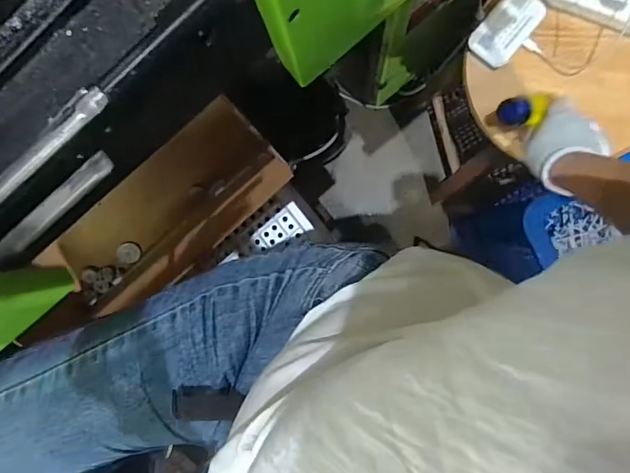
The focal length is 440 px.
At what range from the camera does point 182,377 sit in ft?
1.223

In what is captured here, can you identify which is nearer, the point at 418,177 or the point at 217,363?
the point at 217,363

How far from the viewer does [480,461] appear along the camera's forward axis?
0.123 meters

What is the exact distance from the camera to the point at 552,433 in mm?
115

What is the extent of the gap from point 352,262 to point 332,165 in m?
0.788

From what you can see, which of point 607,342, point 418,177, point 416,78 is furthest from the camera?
point 418,177

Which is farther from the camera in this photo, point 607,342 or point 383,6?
point 383,6

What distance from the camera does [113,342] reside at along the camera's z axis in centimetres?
38.3

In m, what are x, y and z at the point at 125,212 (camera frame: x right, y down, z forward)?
(-0.376, -0.047, 0.859)

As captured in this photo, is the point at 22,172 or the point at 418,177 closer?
the point at 22,172

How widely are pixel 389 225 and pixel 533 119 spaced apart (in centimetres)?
60.8

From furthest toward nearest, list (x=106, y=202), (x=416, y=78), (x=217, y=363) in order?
1. (x=416, y=78)
2. (x=106, y=202)
3. (x=217, y=363)

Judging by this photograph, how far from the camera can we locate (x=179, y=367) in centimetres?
37.4

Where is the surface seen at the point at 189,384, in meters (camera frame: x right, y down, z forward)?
(-0.110, 0.130, 0.374)

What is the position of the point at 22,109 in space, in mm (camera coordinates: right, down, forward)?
(-254, -110, 377)

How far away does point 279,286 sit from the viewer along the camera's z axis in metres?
0.399

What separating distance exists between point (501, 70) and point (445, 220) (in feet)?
1.689

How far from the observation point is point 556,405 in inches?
4.67

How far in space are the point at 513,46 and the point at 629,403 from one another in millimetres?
629

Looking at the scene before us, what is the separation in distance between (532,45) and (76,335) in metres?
0.679

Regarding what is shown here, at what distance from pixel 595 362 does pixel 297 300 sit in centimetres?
27.1

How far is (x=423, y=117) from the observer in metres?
1.117

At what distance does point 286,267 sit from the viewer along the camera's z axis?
410 millimetres
